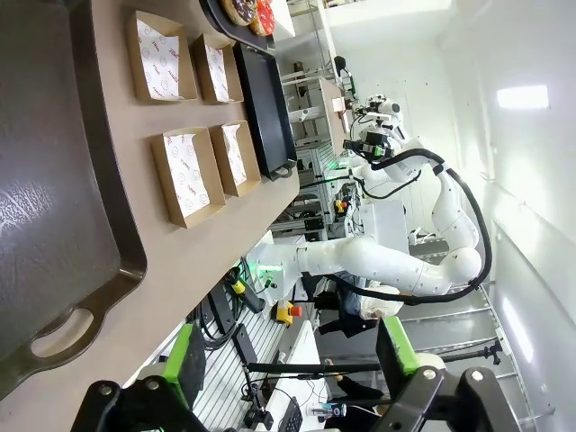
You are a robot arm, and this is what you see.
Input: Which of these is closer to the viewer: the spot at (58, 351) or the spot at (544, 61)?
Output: spot at (58, 351)
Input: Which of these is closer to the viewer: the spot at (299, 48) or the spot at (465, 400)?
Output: spot at (465, 400)
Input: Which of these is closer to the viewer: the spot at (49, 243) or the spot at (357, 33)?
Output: spot at (49, 243)
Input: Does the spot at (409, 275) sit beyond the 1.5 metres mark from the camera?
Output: No.
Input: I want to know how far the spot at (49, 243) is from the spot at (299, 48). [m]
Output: 4.128
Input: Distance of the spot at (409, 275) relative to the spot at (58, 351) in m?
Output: 0.876
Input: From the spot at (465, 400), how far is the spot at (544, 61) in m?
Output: 2.960
